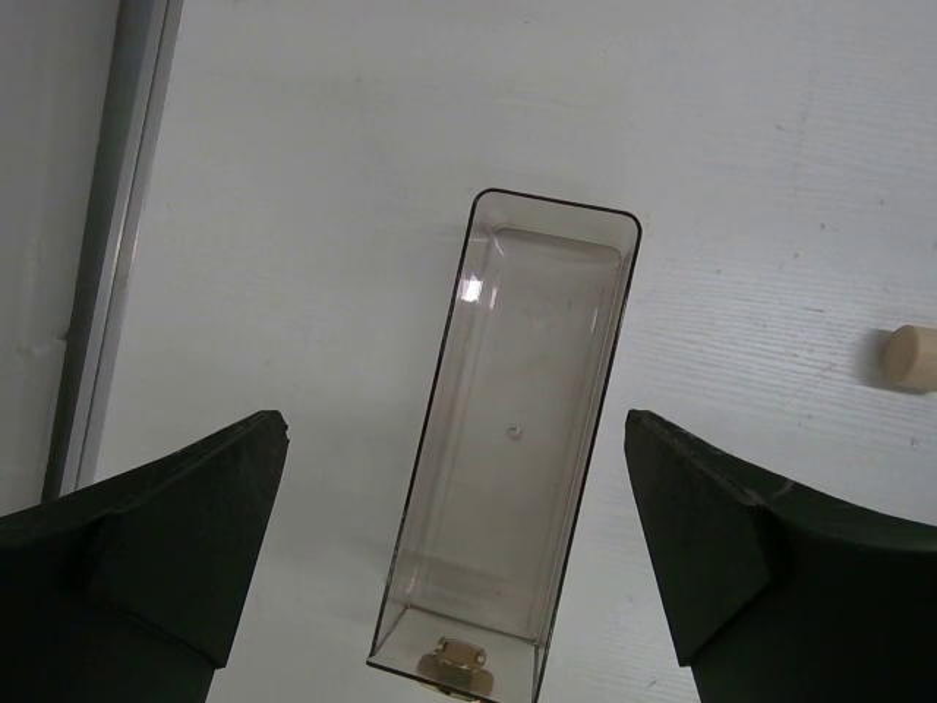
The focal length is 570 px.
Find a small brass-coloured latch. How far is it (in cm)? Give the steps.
Location: (454, 665)
Opposite edges: (426, 654), (492, 676)
Span in pixels = sqrt((492 - 426)**2 + (676 - 654)**2) = 70 px
True span ~ 3.4 cm
Distance = focal length * true span / span in pixels = 570 * 3.4 / 70 = 27.7 cm
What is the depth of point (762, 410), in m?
0.30
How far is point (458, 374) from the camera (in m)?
0.32
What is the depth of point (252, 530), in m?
0.13
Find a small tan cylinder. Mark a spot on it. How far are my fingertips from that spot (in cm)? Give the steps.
Where the fingertips would meet: pixel (450, 422), depth ~ 14.9 cm
Small tan cylinder: pixel (909, 359), depth ~ 26.6 cm
Ahead = object depth - fingertip depth = 26.6 - 14.9 = 11.7 cm
Right of the fingertips ~ 21.1 cm
Down from the fingertips ~ -1.6 cm
Distance = sqrt(ahead**2 + right**2 + down**2) = sqrt(11.7**2 + 21.1**2 + (-1.6)**2) = 24.2 cm
